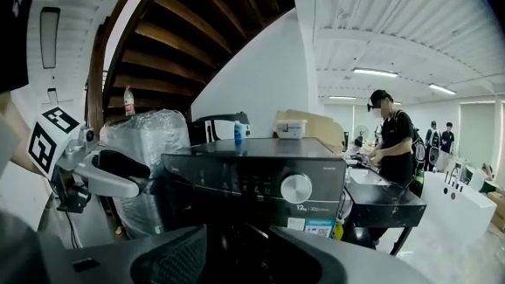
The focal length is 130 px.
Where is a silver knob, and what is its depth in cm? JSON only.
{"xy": [295, 189], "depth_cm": 25.6}
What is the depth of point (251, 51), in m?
1.421
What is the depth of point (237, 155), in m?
0.325
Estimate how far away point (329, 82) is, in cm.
341.1
